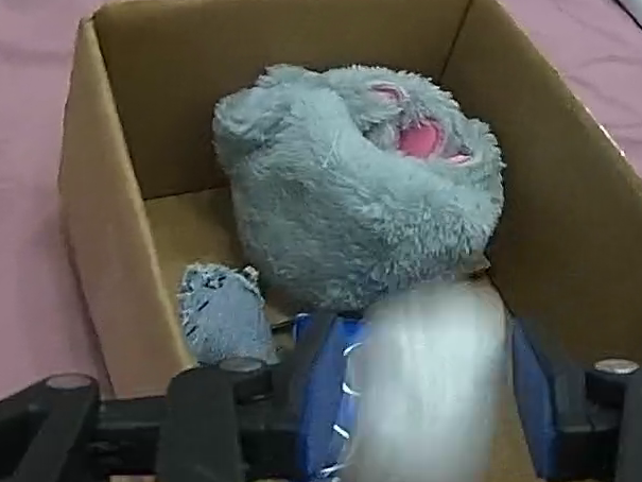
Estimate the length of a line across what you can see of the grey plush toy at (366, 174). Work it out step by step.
Physical size ≈ 9.6 cm
Edge pixels: (234, 210), (495, 140)
Apparent size = √((495 - 234)² + (210 - 140)²) = 270 px
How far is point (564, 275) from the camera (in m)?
0.28
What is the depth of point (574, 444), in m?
0.10
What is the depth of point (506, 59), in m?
0.29
